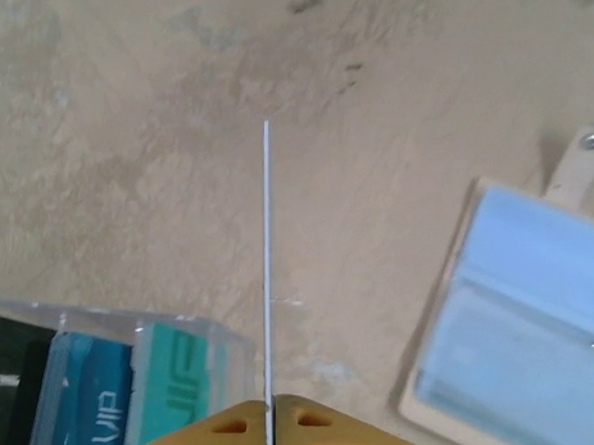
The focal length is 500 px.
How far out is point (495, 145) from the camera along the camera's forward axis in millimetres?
342

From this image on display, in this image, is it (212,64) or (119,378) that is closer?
(119,378)

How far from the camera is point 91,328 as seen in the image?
0.726ft

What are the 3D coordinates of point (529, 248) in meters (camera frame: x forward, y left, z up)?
(0.302, -0.136, -0.015)

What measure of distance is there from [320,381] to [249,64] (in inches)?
8.92

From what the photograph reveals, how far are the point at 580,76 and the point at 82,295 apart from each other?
372 mm

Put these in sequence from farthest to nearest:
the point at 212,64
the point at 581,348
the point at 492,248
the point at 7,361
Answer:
1. the point at 212,64
2. the point at 492,248
3. the point at 581,348
4. the point at 7,361

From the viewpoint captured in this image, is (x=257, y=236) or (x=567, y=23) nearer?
(x=257, y=236)

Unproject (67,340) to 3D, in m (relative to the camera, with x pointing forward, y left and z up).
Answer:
(0.203, 0.097, -0.050)

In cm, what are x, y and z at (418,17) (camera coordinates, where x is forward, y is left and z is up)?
(39.5, -9.3, 15.8)

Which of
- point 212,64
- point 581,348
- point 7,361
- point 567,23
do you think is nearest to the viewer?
point 7,361

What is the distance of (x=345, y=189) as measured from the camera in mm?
319

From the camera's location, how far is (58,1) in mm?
384

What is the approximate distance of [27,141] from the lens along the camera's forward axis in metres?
0.322

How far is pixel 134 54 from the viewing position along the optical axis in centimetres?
36.2

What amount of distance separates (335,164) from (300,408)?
254 millimetres

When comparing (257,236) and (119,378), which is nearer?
(119,378)

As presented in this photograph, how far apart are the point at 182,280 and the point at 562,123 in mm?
275

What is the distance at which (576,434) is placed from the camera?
25.5 cm

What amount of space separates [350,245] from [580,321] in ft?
0.434

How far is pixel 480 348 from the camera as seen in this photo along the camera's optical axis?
0.892 feet

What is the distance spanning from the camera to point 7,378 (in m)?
0.195

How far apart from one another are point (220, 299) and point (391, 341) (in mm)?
98
